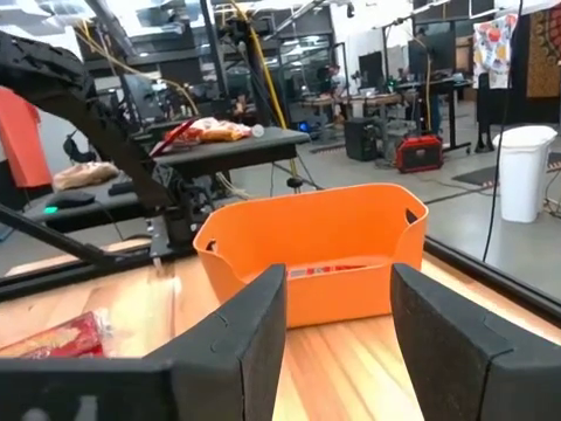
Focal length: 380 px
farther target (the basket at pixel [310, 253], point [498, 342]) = basket at pixel [310, 253]
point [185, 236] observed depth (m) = 0.738
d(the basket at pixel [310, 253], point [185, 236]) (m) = 0.273
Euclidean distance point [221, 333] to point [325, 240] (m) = 0.524
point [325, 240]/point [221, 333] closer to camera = point [221, 333]
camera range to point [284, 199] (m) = 0.574
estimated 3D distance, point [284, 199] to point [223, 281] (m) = 0.180
